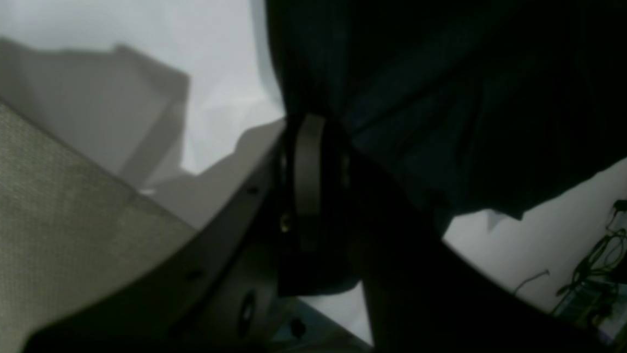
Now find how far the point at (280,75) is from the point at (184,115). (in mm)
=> Roughly 39 millimeters.
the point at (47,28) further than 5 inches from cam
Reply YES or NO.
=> NO.
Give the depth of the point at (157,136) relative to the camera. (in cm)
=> Roughly 10.9 centimeters.
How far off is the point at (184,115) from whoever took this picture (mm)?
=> Roughly 109 millimeters.
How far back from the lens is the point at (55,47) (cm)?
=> Roughly 8.5 centimeters.
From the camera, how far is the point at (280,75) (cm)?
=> Roughly 11.3 centimeters.
